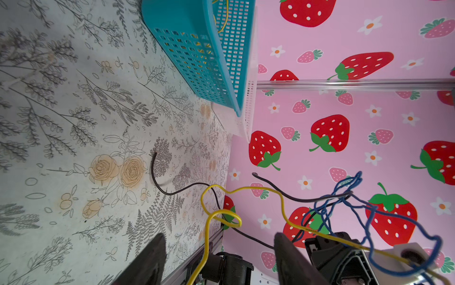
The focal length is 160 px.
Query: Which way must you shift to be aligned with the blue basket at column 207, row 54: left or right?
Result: left
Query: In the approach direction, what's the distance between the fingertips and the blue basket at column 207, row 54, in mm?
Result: 175
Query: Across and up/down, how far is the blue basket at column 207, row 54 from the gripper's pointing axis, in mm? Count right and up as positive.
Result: -15, 98
